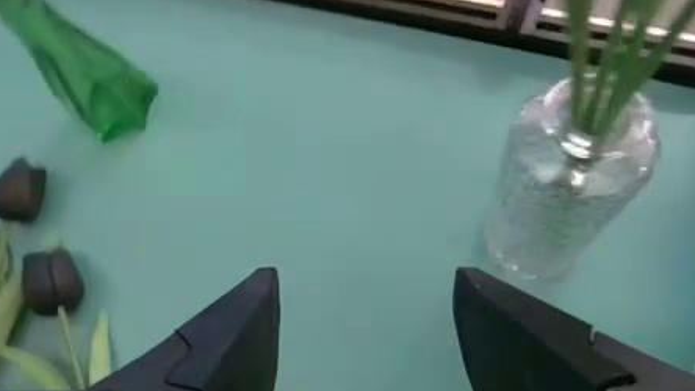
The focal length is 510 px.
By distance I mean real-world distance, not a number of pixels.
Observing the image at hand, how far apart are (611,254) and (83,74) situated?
343 mm

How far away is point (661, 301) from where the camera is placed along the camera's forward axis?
268 millimetres

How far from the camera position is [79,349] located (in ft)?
1.018

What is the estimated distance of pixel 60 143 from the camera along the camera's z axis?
0.380 metres

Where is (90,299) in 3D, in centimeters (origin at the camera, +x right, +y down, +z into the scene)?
(-16.8, 6.8, 32.3)

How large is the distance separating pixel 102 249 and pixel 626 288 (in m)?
0.322

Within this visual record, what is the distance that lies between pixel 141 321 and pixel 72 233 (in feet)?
0.291

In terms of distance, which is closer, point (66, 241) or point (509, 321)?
point (509, 321)

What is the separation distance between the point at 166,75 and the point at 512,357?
37.0cm

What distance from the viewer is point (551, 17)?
331 mm

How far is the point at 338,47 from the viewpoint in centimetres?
37.4

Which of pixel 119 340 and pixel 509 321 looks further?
pixel 119 340

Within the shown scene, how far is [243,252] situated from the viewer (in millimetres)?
320

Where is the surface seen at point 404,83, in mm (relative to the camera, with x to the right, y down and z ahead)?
(39, -77, 353)

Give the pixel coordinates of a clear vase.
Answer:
[564,188]

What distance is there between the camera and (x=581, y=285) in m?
0.279

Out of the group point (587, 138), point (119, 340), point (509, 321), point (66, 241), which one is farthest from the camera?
point (66, 241)

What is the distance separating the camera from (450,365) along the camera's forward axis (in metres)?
0.273
